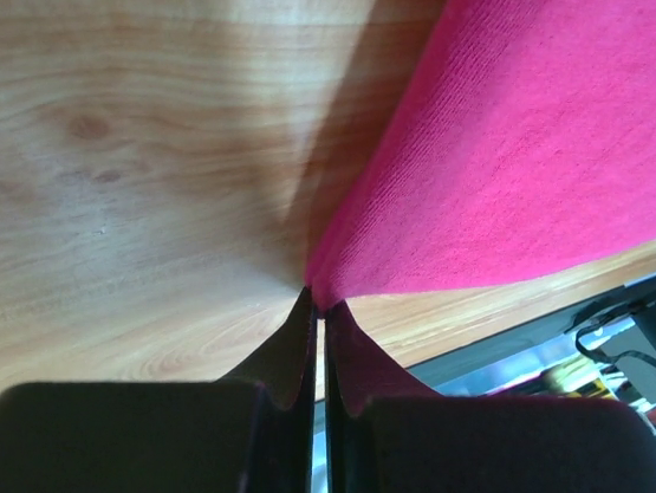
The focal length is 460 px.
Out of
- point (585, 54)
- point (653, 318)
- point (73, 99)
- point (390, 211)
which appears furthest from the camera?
point (653, 318)

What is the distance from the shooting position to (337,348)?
0.310 ft

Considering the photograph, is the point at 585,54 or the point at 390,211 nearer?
the point at 585,54

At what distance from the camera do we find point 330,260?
12.3 cm

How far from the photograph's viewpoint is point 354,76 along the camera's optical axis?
0.079 meters

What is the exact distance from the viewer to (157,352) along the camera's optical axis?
150 mm

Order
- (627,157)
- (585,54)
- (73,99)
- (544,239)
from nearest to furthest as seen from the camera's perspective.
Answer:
(73,99) < (585,54) < (627,157) < (544,239)

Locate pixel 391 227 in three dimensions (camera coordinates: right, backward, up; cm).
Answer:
(1.6, -11.8, 0.5)

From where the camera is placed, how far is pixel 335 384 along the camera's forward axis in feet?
0.252

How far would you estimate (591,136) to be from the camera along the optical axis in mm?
118

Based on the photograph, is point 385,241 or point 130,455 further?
point 385,241

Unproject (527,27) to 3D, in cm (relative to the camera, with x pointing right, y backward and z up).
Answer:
(3.5, -7.9, 3.8)

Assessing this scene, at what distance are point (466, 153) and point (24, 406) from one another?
0.308 ft

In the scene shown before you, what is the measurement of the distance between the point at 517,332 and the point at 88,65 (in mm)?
400

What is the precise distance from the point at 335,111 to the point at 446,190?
41mm

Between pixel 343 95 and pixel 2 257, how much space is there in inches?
2.74

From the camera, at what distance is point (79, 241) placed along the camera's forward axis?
8.9 cm

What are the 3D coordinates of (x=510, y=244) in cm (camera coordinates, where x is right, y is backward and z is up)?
(6.1, -15.4, 0.1)

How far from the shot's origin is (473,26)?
7.5 cm

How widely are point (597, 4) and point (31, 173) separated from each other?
0.100 meters

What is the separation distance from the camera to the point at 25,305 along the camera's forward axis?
0.100 m

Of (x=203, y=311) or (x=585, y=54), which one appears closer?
(x=585, y=54)
